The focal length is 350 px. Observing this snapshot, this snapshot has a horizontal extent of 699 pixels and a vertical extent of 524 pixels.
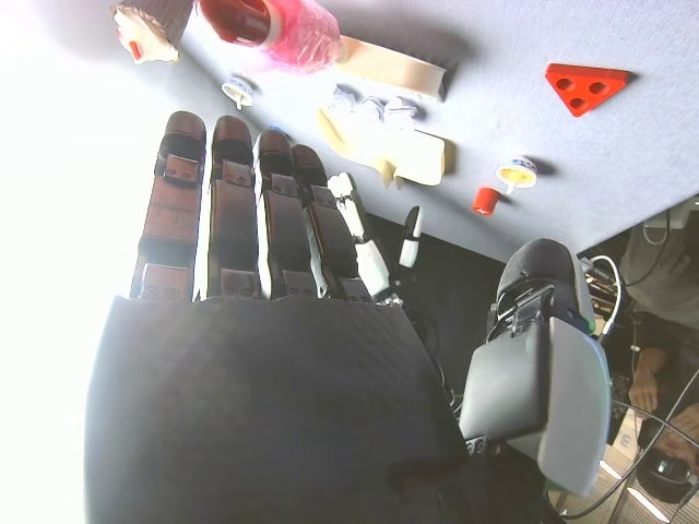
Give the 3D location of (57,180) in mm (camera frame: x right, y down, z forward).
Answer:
(-385, -132, 436)

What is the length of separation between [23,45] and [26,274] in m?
0.278

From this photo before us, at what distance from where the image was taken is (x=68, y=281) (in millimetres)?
484

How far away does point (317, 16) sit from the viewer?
0.666 feet

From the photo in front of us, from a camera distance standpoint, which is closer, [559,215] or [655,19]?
[655,19]

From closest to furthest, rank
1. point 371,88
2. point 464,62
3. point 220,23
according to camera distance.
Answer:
point 220,23 → point 464,62 → point 371,88

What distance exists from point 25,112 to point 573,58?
22.31 inches

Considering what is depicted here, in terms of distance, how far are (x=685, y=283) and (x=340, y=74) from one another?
1.482m

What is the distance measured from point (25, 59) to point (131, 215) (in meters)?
0.223

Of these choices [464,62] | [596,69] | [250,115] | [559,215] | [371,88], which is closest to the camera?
[596,69]

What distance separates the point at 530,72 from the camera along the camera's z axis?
0.259 metres

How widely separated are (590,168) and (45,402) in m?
0.776

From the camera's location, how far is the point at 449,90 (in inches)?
12.57

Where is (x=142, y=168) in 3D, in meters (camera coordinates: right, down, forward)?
(-0.313, -0.169, 0.512)

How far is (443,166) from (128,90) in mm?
436

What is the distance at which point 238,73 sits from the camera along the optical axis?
46.1cm

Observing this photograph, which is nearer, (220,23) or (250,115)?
(220,23)

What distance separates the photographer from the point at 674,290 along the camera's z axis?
1.214m

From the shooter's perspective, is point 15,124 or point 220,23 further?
point 15,124

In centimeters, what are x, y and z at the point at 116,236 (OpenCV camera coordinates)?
(-35.7, -6.8, 51.8)

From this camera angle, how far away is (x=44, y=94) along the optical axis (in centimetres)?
39.0

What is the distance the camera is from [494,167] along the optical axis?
42.1 centimetres

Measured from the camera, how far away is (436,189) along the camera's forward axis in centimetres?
56.7
